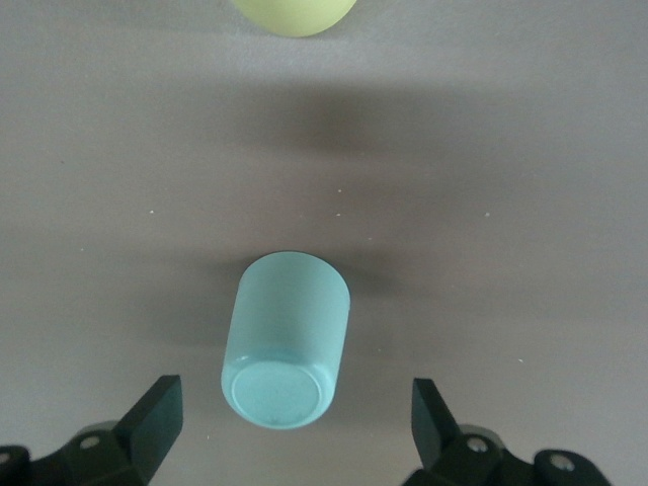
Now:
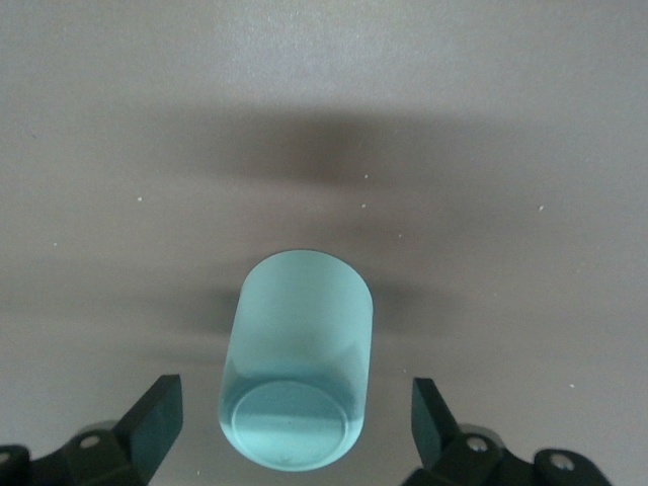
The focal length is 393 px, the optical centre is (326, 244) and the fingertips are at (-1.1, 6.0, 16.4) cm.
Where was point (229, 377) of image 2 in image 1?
[229, 358]
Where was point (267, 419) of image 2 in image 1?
[259, 390]
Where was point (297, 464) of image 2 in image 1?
[284, 423]
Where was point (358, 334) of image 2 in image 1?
[336, 324]
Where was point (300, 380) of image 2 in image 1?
[285, 361]
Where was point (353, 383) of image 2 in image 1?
[328, 362]
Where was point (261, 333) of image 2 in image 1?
[254, 324]
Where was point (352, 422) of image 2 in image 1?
[326, 392]
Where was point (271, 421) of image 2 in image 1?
[263, 391]
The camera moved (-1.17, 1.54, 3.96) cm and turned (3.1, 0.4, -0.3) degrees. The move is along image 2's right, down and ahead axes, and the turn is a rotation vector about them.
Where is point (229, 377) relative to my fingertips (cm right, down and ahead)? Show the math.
Match in image 1: (229, 358)
Lens distortion: small
Without the rotation = (229, 358) rotated by (-3.1, -0.4, 0.3) degrees = (224, 381)
Disparity in x = 224 − 229 = -5 px, too small to triangulate
Depth ≈ 15.0 cm
Right of the camera = (x − centre x) × depth / focal length = (229 − 326) × 15.0 / 393 = -3.7 cm
Down from the camera = (y − centre y) × depth / focal length = (377 − 244) × 15.0 / 393 = 5.1 cm
From the fingertips = (right, down, depth) − fingertips = (-3.7, 5.1, 15.0) − (-1.1, 6.0, 16.4) = (-2.6, -0.9, -1.4) cm
Between the fingers? maybe
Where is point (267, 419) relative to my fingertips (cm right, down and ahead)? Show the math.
Match in image 1: (259, 390)
Lens distortion: small
Without the rotation = (259, 390) rotated by (-3.1, -0.4, 0.3) degrees = (254, 415)
Disparity in x = 254 − 267 = -13 px
Pixels from centre = 254 − 326 = -72 px
Depth = (focal length × move right − pixels from centre × move ahead) / disparity = (393 × (-1.17) − (-72) × 3.96) / (-13) = (-459.81 − (-285.12)) / (-13) = -174.69 / (-13) = 13.4 cm
Right of the camera = (x − centre x) × depth / focal length = (267 − 326) × 13.4 / 393 = -2.0 cm
Down from the camera = (y − centre y) × depth / focal length = (419 − 244) × 13.4 / 393 = 6.0 cm
From the fingertips = (right, down, depth) − fingertips = (-2.0, 6.0, 13.4) − (-1.1, 6.0, 16.4) = (-0.9, 0.0, -3.0) cm
Between the fingers? maybe
